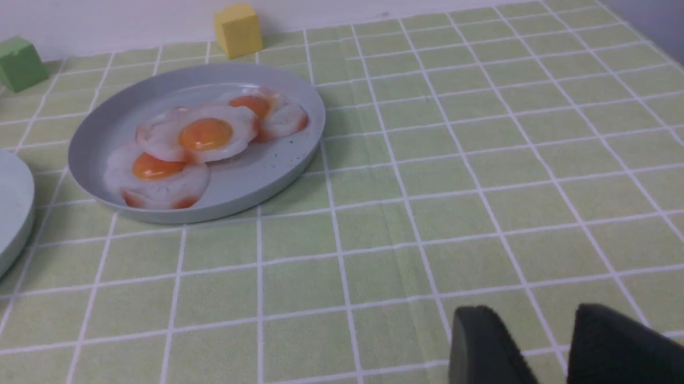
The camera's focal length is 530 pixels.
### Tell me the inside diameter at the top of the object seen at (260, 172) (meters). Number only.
0.179

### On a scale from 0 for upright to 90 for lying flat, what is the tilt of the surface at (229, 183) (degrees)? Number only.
89

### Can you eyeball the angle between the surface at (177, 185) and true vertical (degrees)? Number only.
87

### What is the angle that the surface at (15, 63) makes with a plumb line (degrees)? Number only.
1

